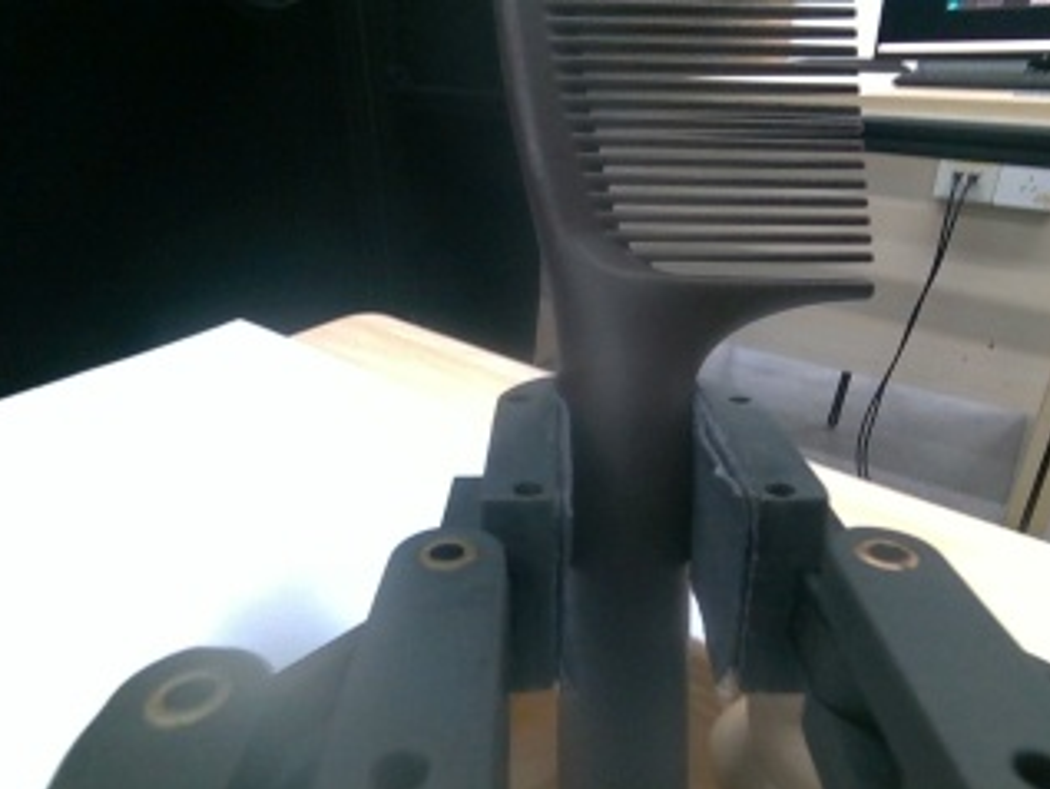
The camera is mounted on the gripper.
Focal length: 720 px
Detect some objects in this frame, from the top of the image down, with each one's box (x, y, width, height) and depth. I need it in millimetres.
1. white power outlet: [934, 159, 66, 47], 1108 mm
2. black power cord: [855, 172, 122, 309], 1121 mm

